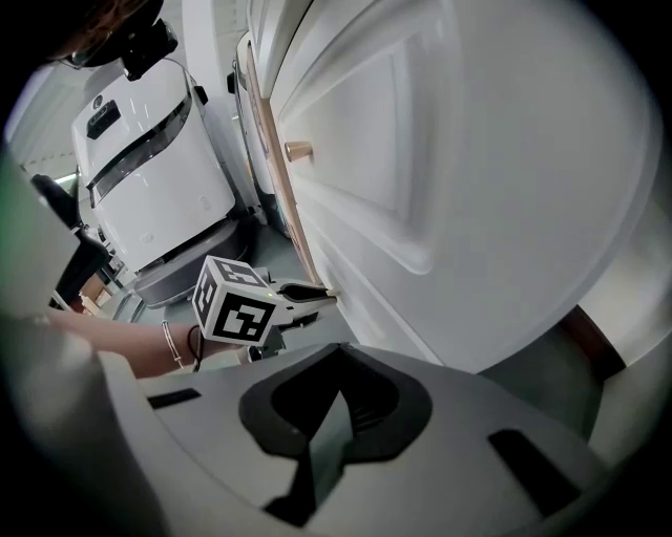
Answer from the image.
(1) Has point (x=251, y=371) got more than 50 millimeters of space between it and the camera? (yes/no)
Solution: Yes
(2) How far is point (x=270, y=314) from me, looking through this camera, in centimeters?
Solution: Approximately 15.5 centimeters
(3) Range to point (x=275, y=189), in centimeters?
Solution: Approximately 43.9 centimeters
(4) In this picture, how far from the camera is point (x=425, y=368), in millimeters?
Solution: Approximately 67 millimeters
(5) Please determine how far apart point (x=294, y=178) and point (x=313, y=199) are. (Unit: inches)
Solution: Approximately 3.9 inches
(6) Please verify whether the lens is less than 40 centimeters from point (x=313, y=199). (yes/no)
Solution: Yes
